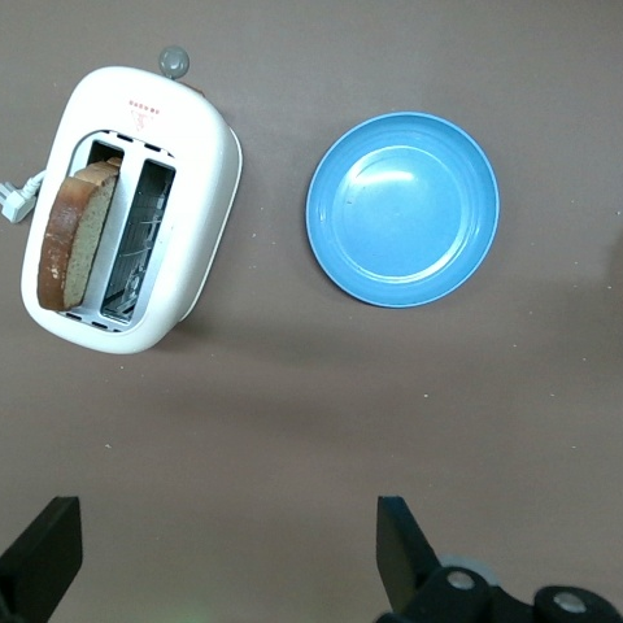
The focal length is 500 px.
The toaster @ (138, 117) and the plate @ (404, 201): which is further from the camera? the plate
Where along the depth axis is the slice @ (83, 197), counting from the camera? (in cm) 33.2 cm
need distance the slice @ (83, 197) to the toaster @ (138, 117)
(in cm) 8.5 cm
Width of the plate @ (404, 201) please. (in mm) 198 mm
